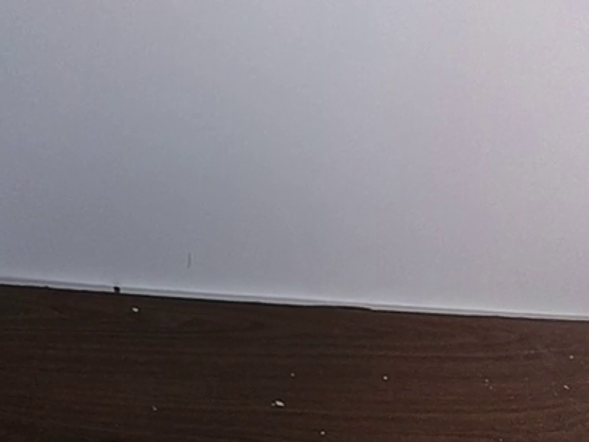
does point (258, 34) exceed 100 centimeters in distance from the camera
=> No
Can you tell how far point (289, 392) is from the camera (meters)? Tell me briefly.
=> Point (289, 392) is at a depth of 0.491 meters.
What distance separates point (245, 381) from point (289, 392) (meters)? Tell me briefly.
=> Between point (245, 381) and point (289, 392), the distance is 0.047 meters.
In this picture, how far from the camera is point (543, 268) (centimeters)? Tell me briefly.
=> The estimated depth of point (543, 268) from the camera is 73.1 centimeters.
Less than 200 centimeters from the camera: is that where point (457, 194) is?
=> Yes
